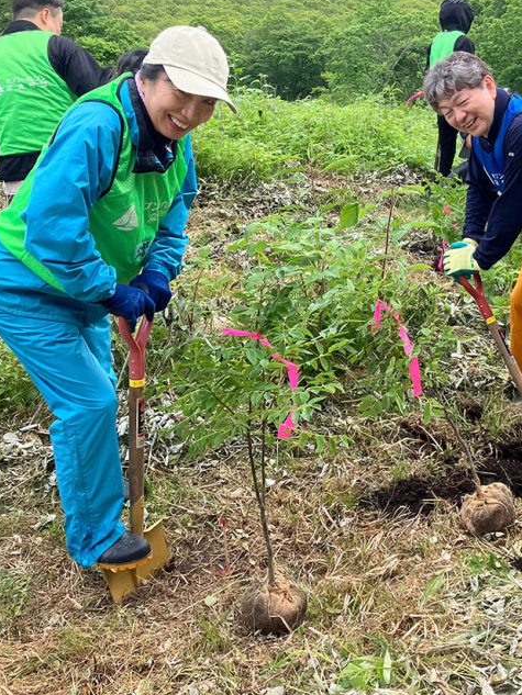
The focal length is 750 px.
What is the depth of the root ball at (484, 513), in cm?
293.2
